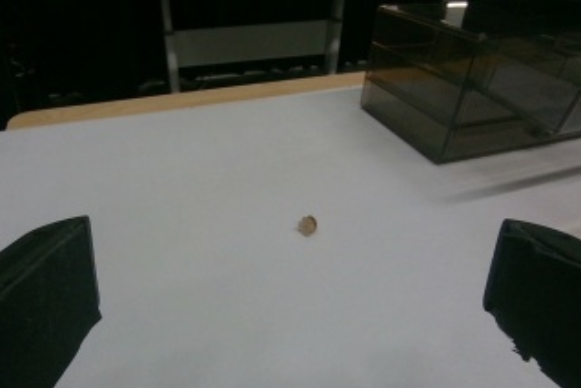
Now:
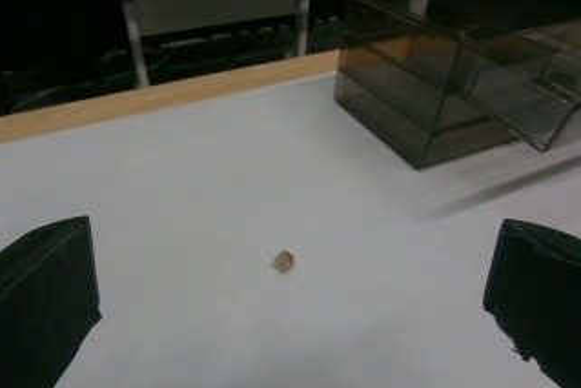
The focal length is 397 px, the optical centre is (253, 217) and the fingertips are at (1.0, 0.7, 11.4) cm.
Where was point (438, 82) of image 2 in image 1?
[456, 79]
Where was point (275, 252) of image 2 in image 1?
[300, 216]
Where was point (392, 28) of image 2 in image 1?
[416, 39]
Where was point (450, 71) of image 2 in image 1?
[468, 69]
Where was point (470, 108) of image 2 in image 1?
[486, 103]
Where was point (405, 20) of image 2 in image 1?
[427, 25]
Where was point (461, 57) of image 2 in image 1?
[479, 55]
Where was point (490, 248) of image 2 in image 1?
[493, 245]
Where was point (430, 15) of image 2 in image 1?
[456, 26]
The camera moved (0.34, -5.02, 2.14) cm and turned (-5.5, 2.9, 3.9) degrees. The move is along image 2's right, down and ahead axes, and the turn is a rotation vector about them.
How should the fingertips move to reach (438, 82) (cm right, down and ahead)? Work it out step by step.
Same point in image 1: (456, 79)
Lens distortion: small
With the camera's turn undone = (456, 79) rotated by (5.5, -2.9, -3.9) degrees = (428, 25)
Shift in y = 25 - 82 = -57 px
Pixels from centre = 25 - 217 = -192 px
Depth = (focal length * move down - pixels from centre * move ahead) / shift = (397 * (-5.02) - (-192) * 2.14) / (-57) = (-1992.94 - (-410.88)) / (-57) = -1582.06 / (-57) = 27.8 cm
Right of the camera = (x - centre x) * depth / focal length = (438 - 253) * 27.8 / 397 = 13.0 cm
Down from the camera = (y - centre y) * depth / focal length = (82 - 217) * 27.8 / 397 = -9.5 cm
Offset = (right, down, depth) - fingertips = (13.0, -9.5, 27.8) - (1.0, 0.7, 11.4) = (12.0, -10.2, 16.4) cm
Between the fingers? no
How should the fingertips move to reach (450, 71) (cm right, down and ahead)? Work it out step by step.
Same point in image 1: (468, 69)
Lens distortion: small
With the camera's turn undone = (468, 69) rotated by (5.5, -2.9, -3.9) degrees = (439, 14)
Shift in y = 14 - 71 = -57 px
Pixels from centre = 14 - 217 = -203 px
Depth = (focal length * move down - pixels from centre * move ahead) / shift = (397 * (-5.02) - (-203) * 2.14) / (-57) = (-1992.94 - (-434.42)) / (-57) = -1558.52 / (-57) = 27.3 cm
Right of the camera: about 13.7 cm
Down from the camera: about -10.1 cm
Offset = (right, down, depth) - fingertips = (13.7, -10.1, 27.3) - (1.0, 0.7, 11.4) = (12.7, -10.8, 15.9) cm
Between the fingers? no
